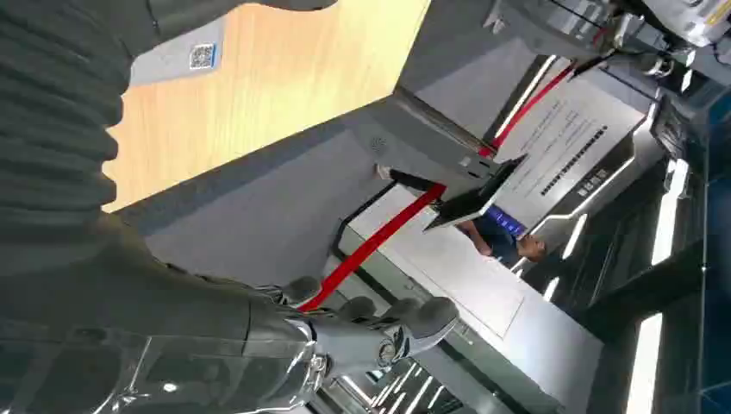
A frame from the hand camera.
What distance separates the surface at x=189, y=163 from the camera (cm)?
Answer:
Its depth is about 43.5 centimetres.
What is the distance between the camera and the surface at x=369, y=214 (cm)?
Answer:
Around 394.8 centimetres.
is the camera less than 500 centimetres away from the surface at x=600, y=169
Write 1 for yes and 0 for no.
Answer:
0
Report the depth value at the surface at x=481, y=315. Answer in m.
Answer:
Somewhere near 3.493 metres.
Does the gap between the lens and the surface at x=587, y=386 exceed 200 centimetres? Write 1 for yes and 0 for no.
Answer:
1
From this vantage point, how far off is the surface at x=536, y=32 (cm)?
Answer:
It's 304.1 centimetres away.
